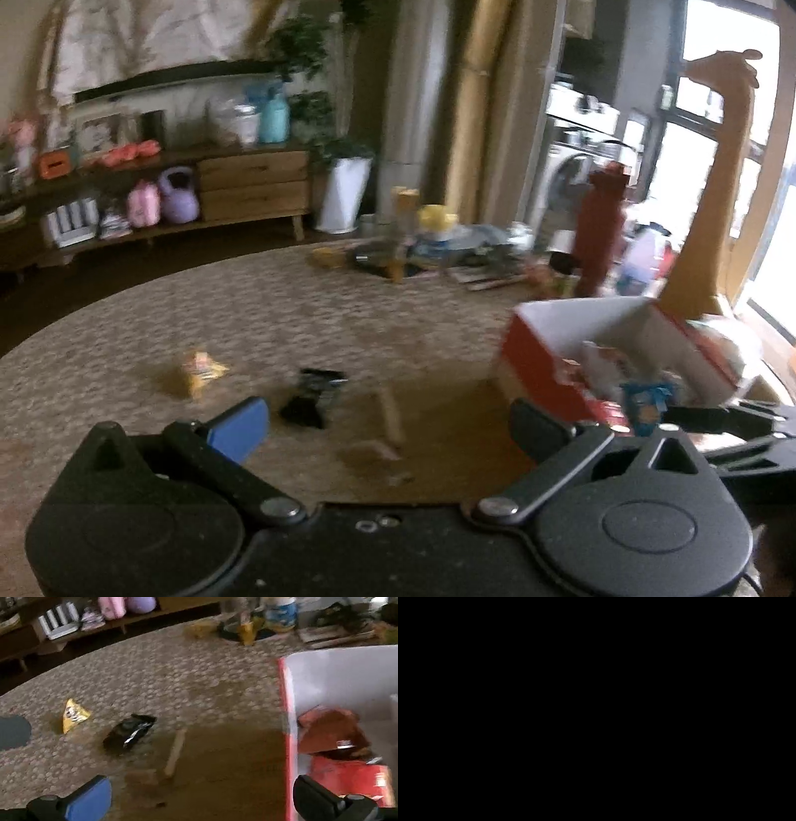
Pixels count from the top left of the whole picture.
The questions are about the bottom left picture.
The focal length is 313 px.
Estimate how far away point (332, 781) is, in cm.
25.8
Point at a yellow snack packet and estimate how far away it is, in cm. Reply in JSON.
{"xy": [75, 714], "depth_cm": 49.7}
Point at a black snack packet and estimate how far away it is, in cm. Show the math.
Position in the image: (129, 733)
Endpoints: (107, 753), (147, 714)
Size in pixels = sqrt((147 - 107)**2 + (753 - 714)**2) = 56 px
True size ~ 8.2 cm
Distance = focal length * true size / size in pixels = 313 * 8.2 / 56 = 45.8 cm
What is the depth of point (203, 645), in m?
0.619
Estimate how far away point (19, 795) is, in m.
0.400
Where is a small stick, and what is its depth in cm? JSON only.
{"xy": [175, 752], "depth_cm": 39.7}
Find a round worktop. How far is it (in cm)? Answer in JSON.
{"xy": [164, 677], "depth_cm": 55.9}
